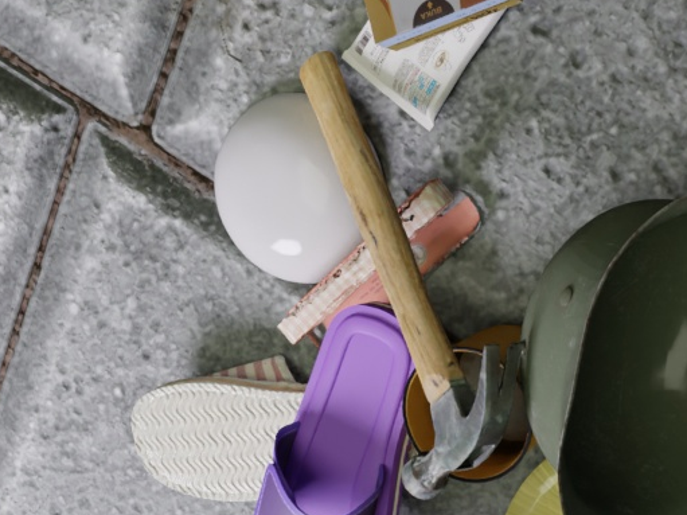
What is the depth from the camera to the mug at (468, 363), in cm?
92.1
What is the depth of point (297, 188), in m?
0.934
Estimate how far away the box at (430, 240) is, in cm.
94.4
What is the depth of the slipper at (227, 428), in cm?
101.8
